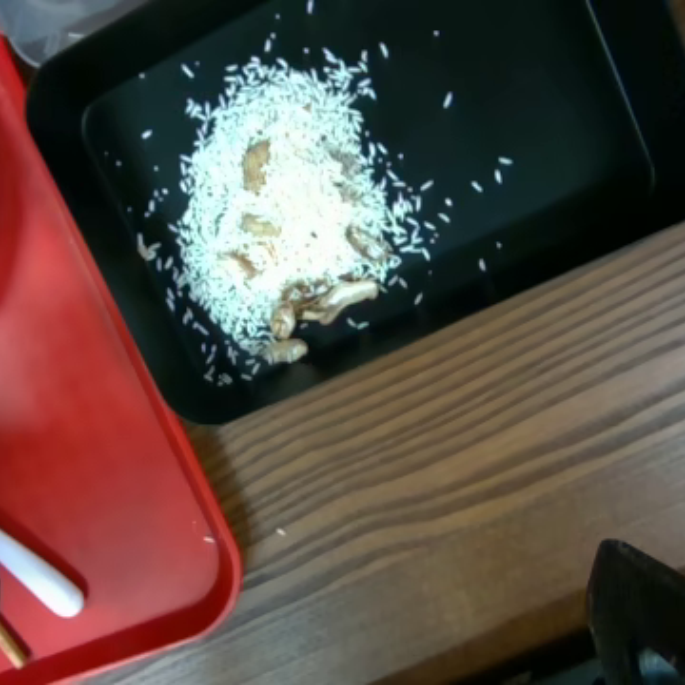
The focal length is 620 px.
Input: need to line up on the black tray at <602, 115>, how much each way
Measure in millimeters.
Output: 146 mm right; 48 mm up
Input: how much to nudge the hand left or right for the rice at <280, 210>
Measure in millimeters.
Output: 7 mm left
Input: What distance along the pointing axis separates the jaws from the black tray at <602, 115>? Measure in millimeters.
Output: ~238 mm
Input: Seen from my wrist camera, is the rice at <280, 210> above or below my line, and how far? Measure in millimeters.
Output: 2 mm up
